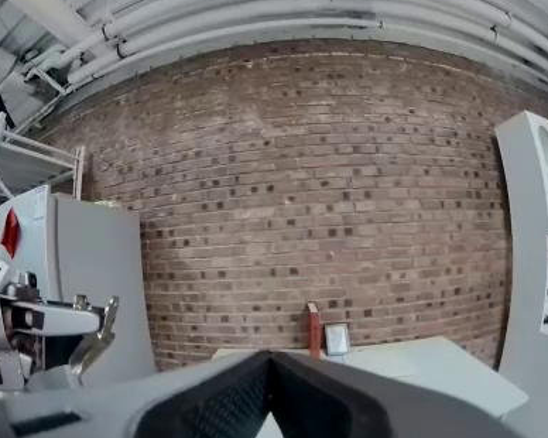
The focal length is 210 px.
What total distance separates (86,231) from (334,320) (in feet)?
3.824

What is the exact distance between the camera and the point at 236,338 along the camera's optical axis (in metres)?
0.981

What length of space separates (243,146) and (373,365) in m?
1.181

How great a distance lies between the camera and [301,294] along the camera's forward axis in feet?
3.206

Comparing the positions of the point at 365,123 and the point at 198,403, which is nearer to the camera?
the point at 198,403

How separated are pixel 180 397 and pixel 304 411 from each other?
5.2cm

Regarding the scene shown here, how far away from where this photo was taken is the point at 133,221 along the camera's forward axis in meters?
0.990

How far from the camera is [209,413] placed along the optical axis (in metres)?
0.054

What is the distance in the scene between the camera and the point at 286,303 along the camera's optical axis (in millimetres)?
980

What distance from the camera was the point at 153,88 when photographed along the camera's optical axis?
1.189 meters

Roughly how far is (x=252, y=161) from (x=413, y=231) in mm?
878

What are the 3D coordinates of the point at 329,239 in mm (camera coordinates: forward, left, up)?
(993, -265, -95)

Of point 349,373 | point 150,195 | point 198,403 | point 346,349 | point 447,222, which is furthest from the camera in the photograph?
point 150,195

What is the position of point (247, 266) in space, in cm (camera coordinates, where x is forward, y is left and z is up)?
(101.6, 12.9, -22.9)

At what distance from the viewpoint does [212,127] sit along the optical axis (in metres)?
1.110

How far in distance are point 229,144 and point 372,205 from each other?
0.778 metres

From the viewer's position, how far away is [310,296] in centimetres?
97.3

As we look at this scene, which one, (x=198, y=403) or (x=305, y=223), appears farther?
(x=305, y=223)

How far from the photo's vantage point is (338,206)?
100.6 cm

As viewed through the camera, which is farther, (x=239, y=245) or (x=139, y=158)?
(x=139, y=158)

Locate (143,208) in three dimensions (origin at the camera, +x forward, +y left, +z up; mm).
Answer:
(1103, 730, 75)

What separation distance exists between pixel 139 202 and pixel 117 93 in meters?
0.860

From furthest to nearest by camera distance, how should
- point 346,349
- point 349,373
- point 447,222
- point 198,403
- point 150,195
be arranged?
1. point 150,195
2. point 447,222
3. point 346,349
4. point 349,373
5. point 198,403
